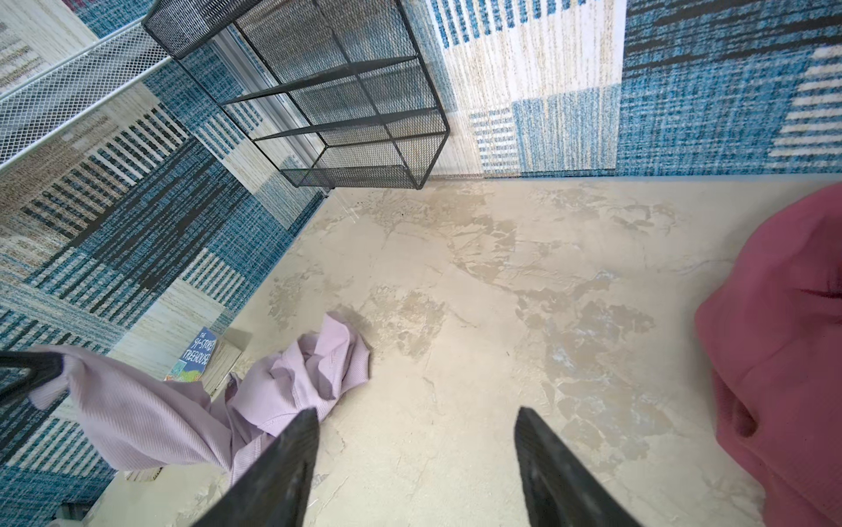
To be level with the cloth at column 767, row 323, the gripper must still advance 101 millimeters.
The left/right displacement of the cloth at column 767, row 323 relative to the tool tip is 247 millimeters to the right.
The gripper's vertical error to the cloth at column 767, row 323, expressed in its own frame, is 42 millimeters down.
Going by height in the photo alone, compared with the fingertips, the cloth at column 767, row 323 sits higher.
